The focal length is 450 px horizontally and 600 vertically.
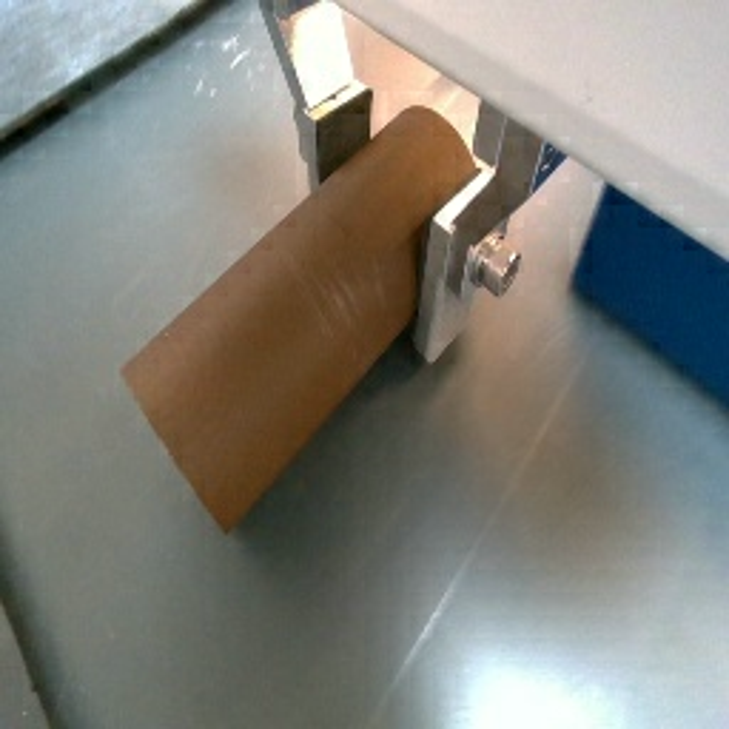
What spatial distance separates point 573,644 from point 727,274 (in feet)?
0.270

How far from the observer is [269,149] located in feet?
0.670

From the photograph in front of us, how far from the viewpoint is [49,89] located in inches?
8.65

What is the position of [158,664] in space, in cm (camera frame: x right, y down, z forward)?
(-5.1, 5.8, 11.4)

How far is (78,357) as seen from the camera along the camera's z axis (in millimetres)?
159

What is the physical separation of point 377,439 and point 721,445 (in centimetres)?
10.1

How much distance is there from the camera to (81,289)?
17.4 cm

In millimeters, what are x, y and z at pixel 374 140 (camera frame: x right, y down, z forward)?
(6, -55, 143)

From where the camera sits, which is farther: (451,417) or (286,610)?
(451,417)

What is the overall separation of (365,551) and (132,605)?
0.065 m

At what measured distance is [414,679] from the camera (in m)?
0.109

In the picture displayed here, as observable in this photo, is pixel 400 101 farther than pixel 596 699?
Yes

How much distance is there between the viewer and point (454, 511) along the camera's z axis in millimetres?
127

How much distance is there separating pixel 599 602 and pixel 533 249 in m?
0.095

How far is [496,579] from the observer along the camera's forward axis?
11.8 centimetres

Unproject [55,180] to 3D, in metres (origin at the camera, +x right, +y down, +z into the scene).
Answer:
(-0.139, -0.065, 0.205)

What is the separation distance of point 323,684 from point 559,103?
10.6cm

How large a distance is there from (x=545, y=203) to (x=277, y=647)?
0.507 feet

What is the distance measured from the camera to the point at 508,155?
114 mm

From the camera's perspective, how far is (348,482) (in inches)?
5.21

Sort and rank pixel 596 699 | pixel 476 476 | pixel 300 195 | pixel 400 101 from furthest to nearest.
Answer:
pixel 400 101 > pixel 300 195 > pixel 476 476 > pixel 596 699

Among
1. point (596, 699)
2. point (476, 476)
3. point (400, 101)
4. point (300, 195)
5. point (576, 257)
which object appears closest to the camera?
point (596, 699)
